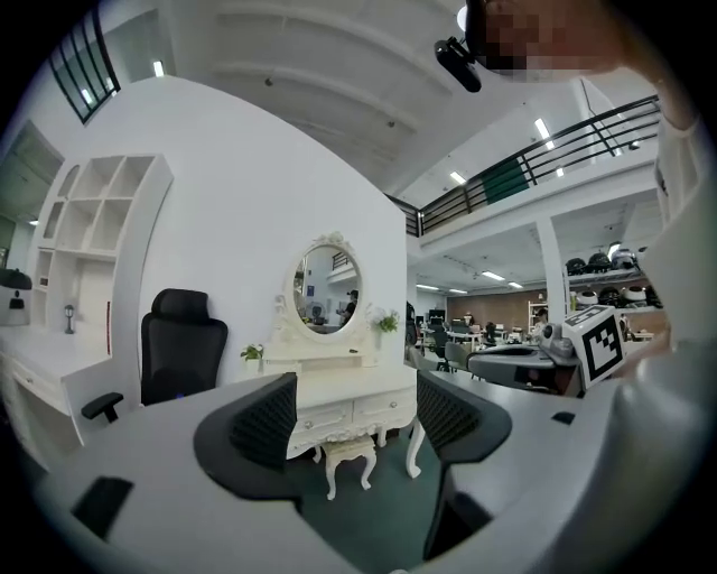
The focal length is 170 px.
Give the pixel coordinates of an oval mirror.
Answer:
[328,289]

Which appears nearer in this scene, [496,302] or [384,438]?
[384,438]

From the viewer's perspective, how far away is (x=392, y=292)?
4.340ft

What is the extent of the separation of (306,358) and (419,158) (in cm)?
496.6

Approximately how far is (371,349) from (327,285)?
21.02 inches

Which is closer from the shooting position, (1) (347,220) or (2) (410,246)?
(1) (347,220)

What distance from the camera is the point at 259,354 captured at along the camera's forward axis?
0.737 m

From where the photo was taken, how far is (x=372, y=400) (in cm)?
65.8

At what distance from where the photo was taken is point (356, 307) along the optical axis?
1.156 metres

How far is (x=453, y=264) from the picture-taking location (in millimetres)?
4238

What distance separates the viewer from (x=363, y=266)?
1192mm

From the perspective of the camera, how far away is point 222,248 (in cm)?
84.9

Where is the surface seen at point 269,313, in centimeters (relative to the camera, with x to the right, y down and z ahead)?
(-53.4, 15.8, 93.7)

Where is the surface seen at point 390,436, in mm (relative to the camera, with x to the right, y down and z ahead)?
(274, 1292, 1161)

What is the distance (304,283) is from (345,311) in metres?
0.336

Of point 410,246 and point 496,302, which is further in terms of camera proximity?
point 496,302

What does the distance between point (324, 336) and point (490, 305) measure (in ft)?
23.835

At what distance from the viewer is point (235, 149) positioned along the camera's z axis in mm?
897
